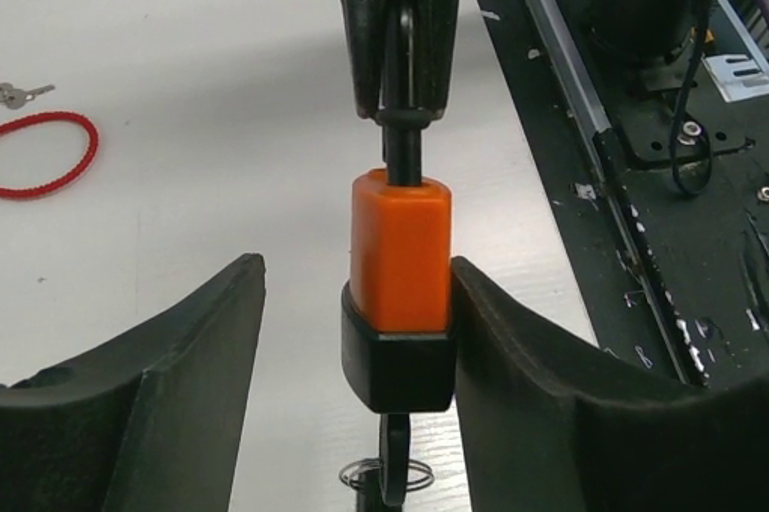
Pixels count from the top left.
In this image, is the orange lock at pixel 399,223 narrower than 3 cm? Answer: Yep.
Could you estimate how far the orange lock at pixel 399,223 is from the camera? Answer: The camera's distance to the orange lock at pixel 399,223 comes out to 11 cm.
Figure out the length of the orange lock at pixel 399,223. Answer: At full length, the orange lock at pixel 399,223 measures close to 3 cm.
